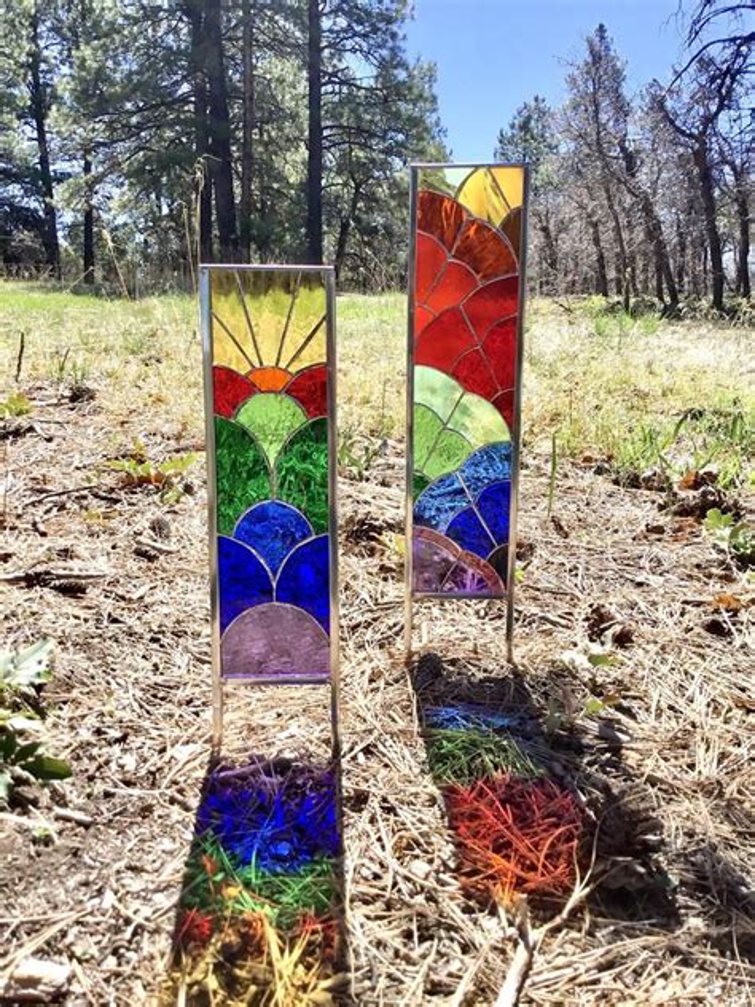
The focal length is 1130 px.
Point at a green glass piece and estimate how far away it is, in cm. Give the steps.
Pixel: (238, 474)
Edge pixels: (231, 534), (234, 423)
Size in the image = √((234 − 231)² + (534 − 423)²) = 111 px
Physical size ≈ 10.4 cm
Depth = focal length × physical size / size in the image = 1130 × 10.4 / 111 = 105.9 cm
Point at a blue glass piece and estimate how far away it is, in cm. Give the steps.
Pixel: (239, 580)
Edge pixels: (223, 631), (239, 542)
Size in the image = √((239 − 223)² + (631 − 542)²) = 90 px
Physical size ≈ 8.6 cm
Depth = focal length × physical size / size in the image = 1130 × 8.6 / 90 = 108.0 cm
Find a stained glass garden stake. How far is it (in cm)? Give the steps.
Pixel: (462, 380)
Edge pixels: (410, 652), (472, 164)
Size in the image = √((472 − 410)² + (652 − 164)²) = 492 px
Physical size ≈ 52.9 cm
Depth = focal length × physical size / size in the image = 1130 × 52.9 / 492 = 121.5 cm
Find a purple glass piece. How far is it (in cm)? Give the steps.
Pixel: (274, 646)
Edge pixels: (220, 644), (328, 646)
Size in the image = √((328 − 220)² + (646 − 644)²) = 108 px
Physical size ≈ 10.4 cm
Depth = focal length × physical size / size in the image = 1130 × 10.4 / 108 = 108.8 cm
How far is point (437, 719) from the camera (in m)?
1.124
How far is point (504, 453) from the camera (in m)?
1.236
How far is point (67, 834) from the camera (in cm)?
93.7
